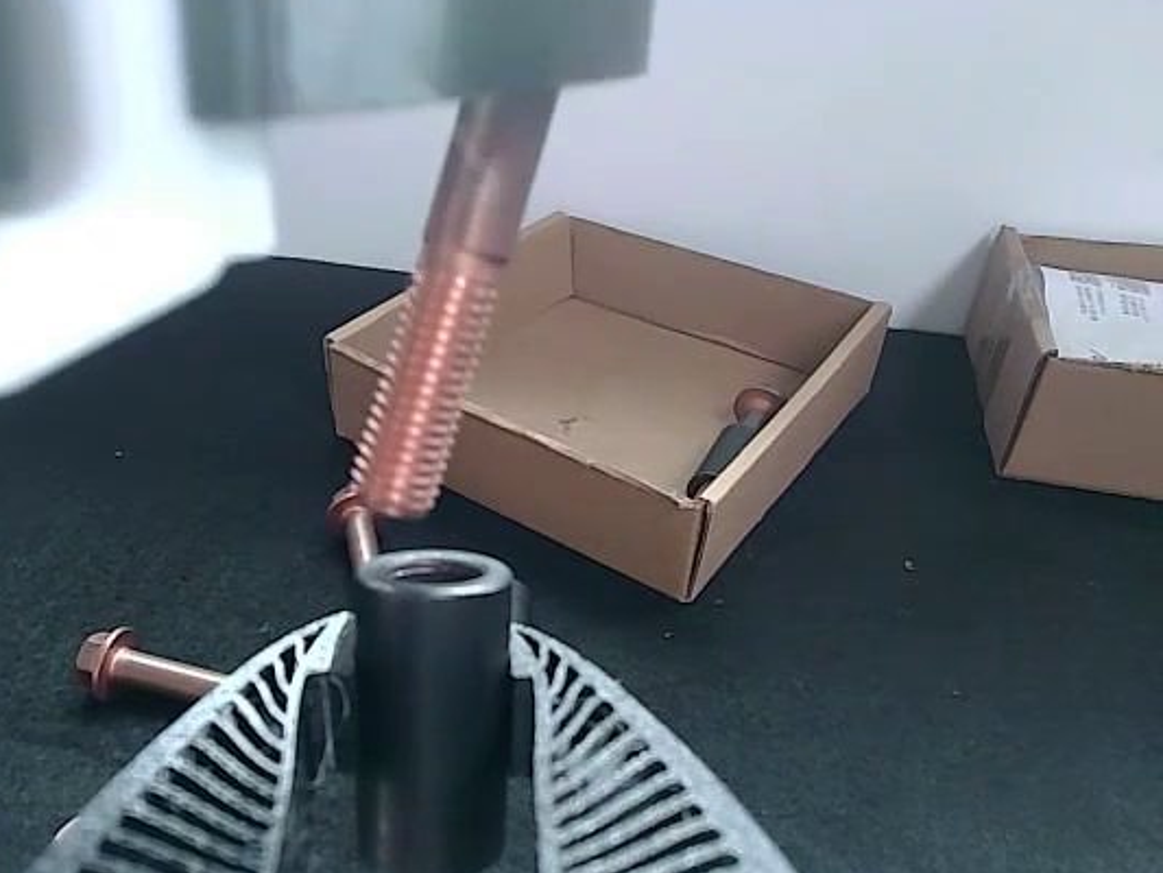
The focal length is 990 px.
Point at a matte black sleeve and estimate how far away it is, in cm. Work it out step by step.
Position in the image: (430, 716)
Endpoints: (354, 713), (511, 716)
Apparent size = √((511 − 354)² + (716 − 713)²) = 157 px
True size ≈ 2.0 cm
Depth = focal length × true size ÷ apparent size = 990 × 2.0 ÷ 157 = 12.6 cm
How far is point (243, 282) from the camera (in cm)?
48.9
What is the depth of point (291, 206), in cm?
49.3
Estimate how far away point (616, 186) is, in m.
0.443
